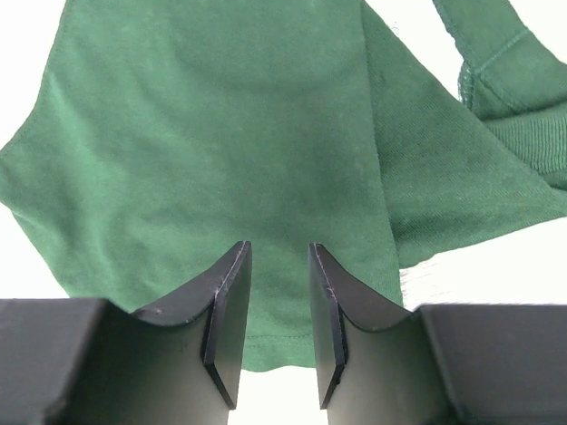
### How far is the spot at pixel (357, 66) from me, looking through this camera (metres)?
The camera is 0.157 m from the spot at pixel (357, 66).

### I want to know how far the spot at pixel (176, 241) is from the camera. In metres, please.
That's 0.199 m.

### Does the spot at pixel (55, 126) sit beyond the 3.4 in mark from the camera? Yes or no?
Yes

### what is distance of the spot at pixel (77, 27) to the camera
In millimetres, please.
The spot at pixel (77, 27) sits about 184 mm away.

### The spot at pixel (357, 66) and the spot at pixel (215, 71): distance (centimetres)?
That's roughly 6.8 cm.

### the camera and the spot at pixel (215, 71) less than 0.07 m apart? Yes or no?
No

